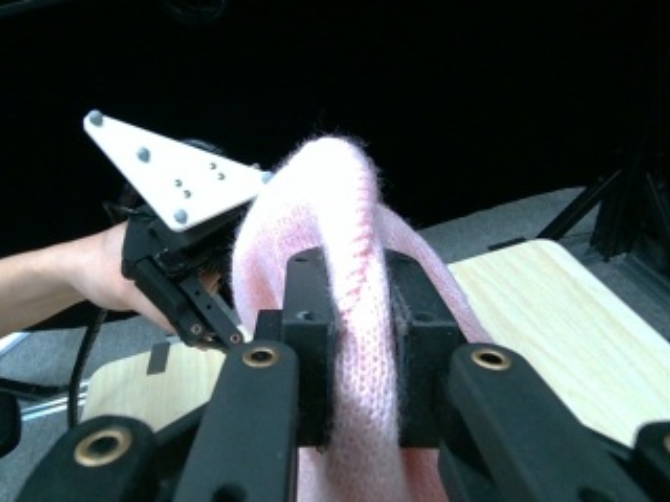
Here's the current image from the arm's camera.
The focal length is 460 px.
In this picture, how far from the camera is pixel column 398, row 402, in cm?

It's about 8.2 centimetres away.

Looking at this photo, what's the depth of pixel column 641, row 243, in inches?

I'd say 56.3 inches.

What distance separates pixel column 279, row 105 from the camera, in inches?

Roughly 40.2 inches from the viewpoint.

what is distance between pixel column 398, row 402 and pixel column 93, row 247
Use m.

Around 0.268 metres.

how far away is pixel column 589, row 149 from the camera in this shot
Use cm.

135.0 centimetres from the camera.

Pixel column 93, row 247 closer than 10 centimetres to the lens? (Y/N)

N

